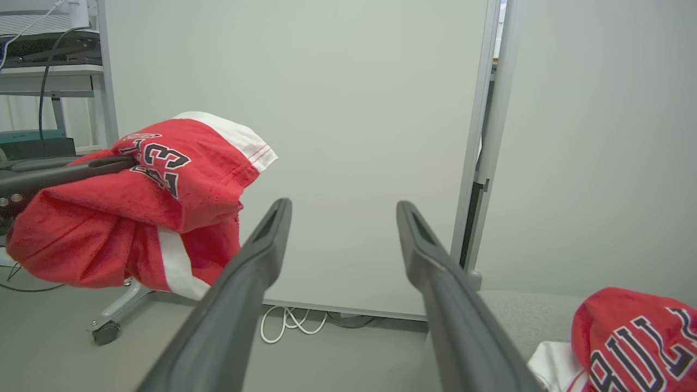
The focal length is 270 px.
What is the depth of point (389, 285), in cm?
78.4
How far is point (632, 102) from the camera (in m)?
0.58
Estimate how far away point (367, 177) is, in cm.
70.3
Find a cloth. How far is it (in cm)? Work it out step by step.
Position in the image: (141, 222)
Opposite edges: (106, 286), (174, 117)
Apparent size = √((174 − 106)² + (286 − 117)²) = 182 px
True size ≈ 12.3 cm
Depth = focal length × true size ÷ apparent size = 270 × 12.3 ÷ 182 = 18.2 cm
